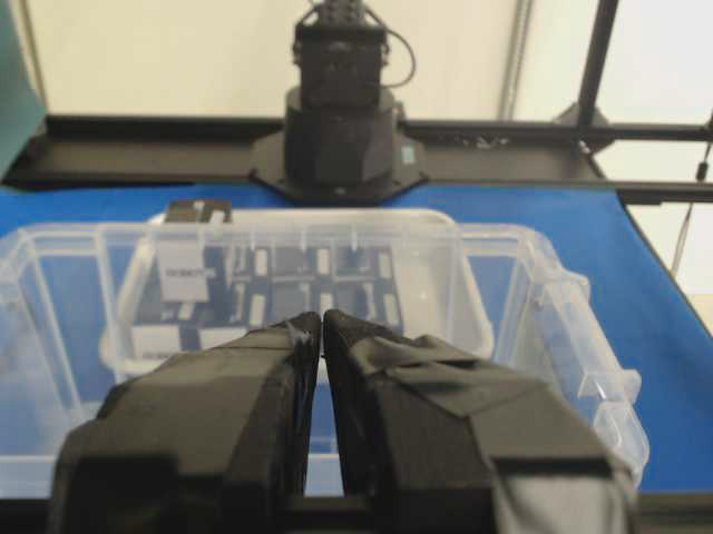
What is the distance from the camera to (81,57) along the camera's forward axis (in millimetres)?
1612

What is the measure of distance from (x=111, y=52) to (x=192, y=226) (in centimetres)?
135.1

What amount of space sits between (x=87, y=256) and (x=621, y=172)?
4.267 feet

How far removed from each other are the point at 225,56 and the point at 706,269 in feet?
4.002

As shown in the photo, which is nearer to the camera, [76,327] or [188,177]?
[76,327]

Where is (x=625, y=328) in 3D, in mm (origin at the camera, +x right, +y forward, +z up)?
(244, 612, -57)

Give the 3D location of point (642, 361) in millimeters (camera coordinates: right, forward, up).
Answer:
(243, 576, -80)

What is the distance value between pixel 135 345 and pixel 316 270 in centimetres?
13.1

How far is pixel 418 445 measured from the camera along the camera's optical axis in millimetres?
79

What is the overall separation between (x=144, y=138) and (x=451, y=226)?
21.05 inches

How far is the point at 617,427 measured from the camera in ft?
0.968

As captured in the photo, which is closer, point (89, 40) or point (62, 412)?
point (62, 412)

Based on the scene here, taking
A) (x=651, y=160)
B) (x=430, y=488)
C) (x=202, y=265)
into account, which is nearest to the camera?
(x=430, y=488)

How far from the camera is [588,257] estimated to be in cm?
71.1

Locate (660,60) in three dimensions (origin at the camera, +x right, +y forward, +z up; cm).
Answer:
(68.7, 152.9, 43.9)

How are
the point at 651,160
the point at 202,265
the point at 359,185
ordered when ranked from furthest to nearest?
1. the point at 651,160
2. the point at 359,185
3. the point at 202,265

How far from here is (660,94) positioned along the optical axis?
156.6 centimetres

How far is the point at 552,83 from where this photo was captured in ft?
5.438

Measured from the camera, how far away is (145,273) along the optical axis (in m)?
0.431

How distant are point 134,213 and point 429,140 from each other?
372mm

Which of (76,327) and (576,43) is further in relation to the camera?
(576,43)

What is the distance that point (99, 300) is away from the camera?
43.0cm

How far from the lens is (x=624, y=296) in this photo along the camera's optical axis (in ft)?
2.150
